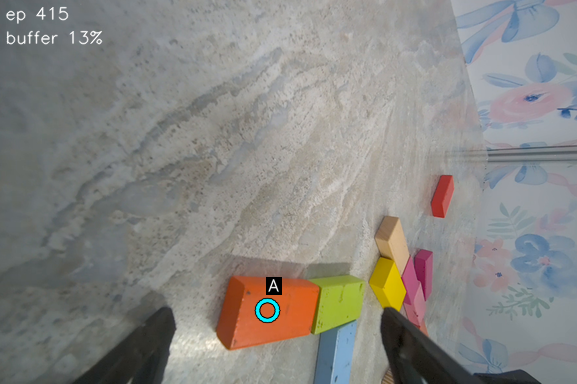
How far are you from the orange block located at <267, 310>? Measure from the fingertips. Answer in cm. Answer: About 2.0 centimetres.
